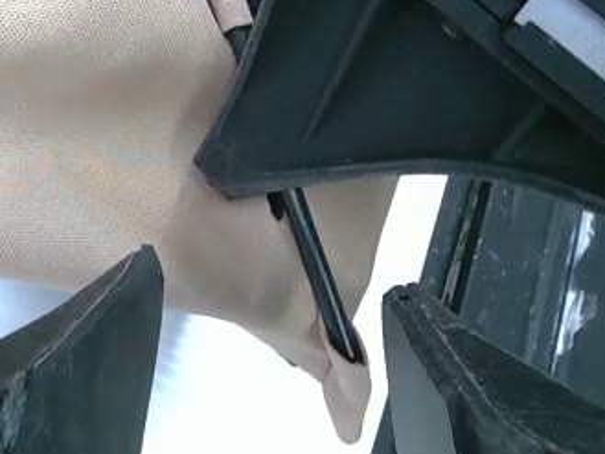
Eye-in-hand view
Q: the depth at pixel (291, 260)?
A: Its depth is about 19.2 centimetres.
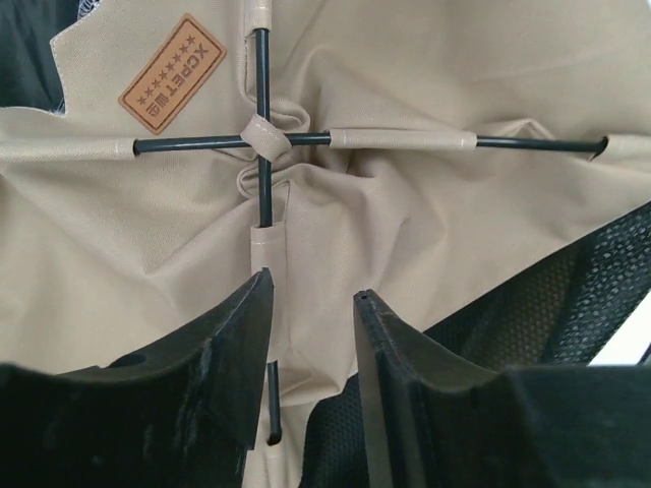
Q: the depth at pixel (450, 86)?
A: Its depth is about 23.4 centimetres.
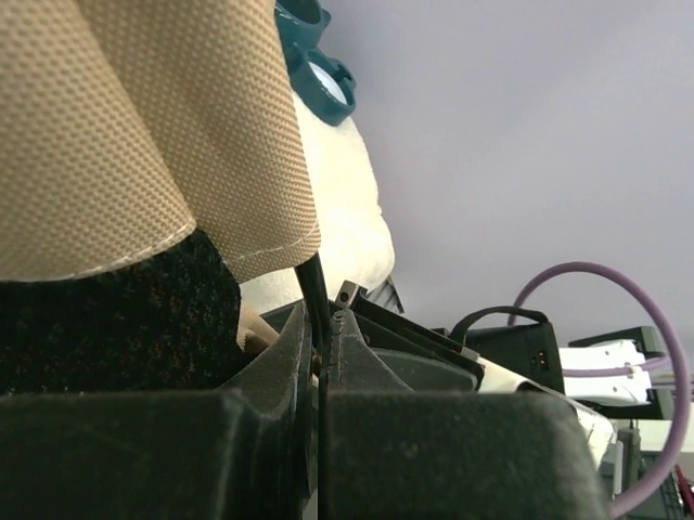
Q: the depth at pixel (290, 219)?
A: Its depth is about 9.4 centimetres.
